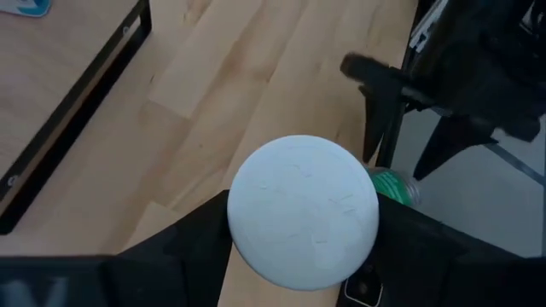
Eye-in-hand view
The point at (338, 69) is how far from the camera? Answer: 33.1 centimetres
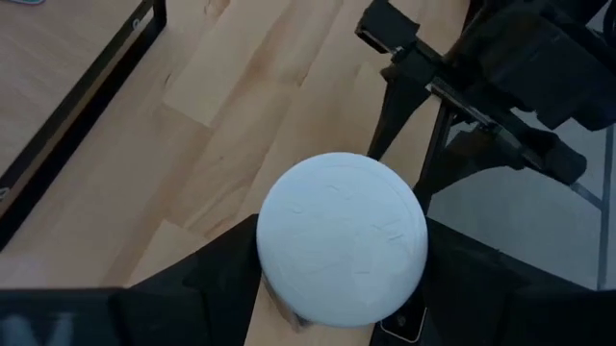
The point at (452, 35) is how far from the camera? Answer: 38.7 centimetres
